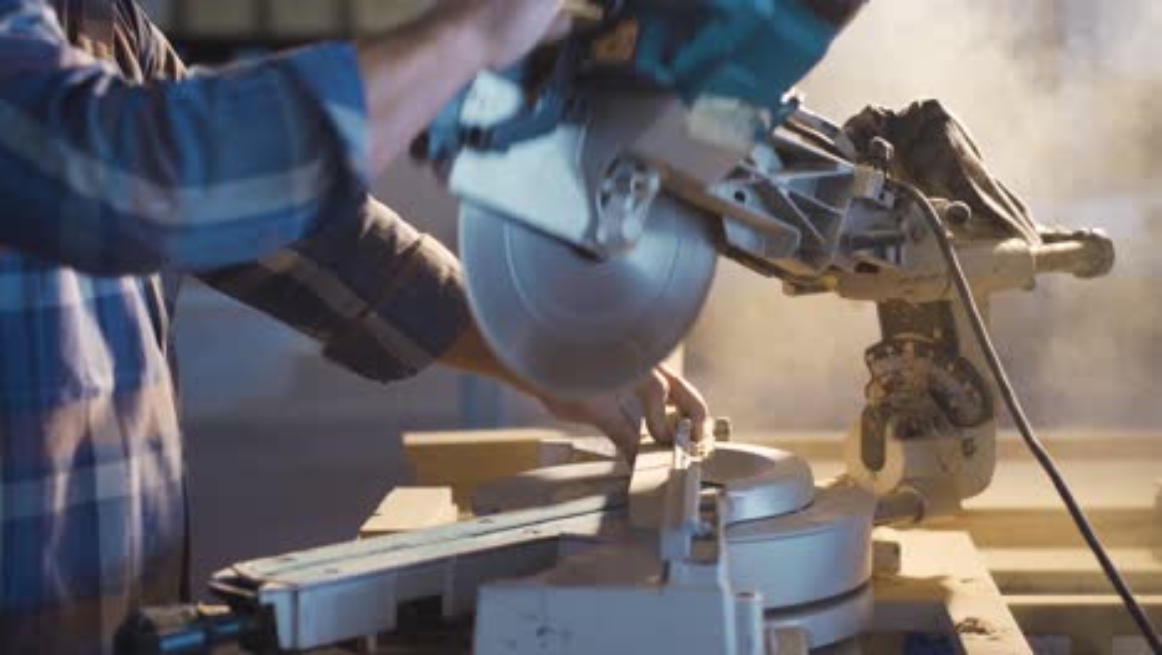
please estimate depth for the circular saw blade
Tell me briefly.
Somewhere near 2.47 m.
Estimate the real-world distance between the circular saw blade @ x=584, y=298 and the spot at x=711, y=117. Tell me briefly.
~0.23 m
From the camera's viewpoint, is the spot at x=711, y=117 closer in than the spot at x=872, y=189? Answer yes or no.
Yes.
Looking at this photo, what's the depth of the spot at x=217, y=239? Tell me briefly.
About 2.19 m from the camera.
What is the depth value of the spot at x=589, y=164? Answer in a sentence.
The spot at x=589, y=164 sits about 2.38 m away.
